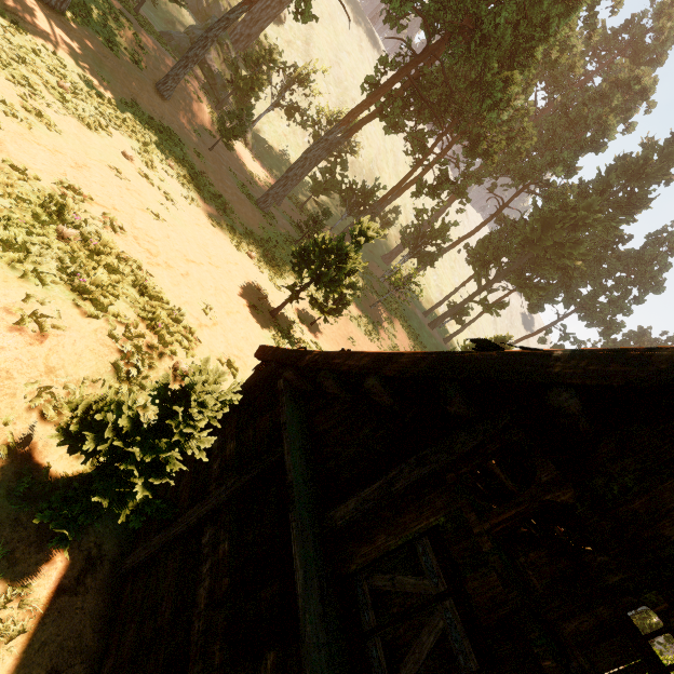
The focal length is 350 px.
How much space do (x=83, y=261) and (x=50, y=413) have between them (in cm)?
341

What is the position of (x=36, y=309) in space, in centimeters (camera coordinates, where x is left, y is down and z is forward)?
(511, -46, 589)

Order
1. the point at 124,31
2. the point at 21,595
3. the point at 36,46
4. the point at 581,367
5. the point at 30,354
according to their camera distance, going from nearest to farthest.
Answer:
1. the point at 581,367
2. the point at 21,595
3. the point at 30,354
4. the point at 36,46
5. the point at 124,31

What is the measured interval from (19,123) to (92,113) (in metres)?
4.80

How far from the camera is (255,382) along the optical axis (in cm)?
597

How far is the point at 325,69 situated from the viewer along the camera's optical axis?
107 feet

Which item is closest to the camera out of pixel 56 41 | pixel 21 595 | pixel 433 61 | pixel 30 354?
pixel 21 595

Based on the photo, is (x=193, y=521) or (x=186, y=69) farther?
(x=186, y=69)

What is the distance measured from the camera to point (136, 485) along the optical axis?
13.9ft

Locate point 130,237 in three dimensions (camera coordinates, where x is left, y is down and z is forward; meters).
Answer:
(5.77, -2.78, 9.68)

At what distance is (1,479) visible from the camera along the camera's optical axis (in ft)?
15.9

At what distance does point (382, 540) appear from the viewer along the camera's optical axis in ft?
11.5

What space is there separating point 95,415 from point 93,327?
3.28 metres

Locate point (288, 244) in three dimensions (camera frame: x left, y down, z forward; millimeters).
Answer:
(3453, -6610, 24874)

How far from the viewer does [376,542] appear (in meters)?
3.53

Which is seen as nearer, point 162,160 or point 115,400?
point 115,400

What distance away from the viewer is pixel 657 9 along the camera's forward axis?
1375 inches

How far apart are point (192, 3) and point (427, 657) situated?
50205 millimetres

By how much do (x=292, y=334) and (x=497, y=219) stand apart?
127 feet

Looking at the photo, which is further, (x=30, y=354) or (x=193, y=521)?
(x=30, y=354)

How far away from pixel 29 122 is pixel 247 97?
25111mm

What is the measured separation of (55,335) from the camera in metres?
5.98

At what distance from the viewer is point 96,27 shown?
54.1ft
